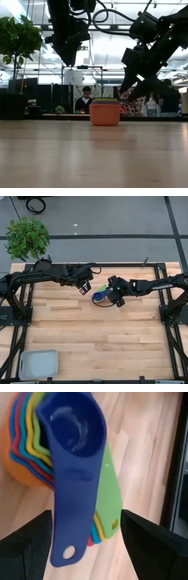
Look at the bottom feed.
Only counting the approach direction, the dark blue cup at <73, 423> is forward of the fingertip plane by 4.5 cm.
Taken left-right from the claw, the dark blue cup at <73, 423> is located 1.0 cm left.
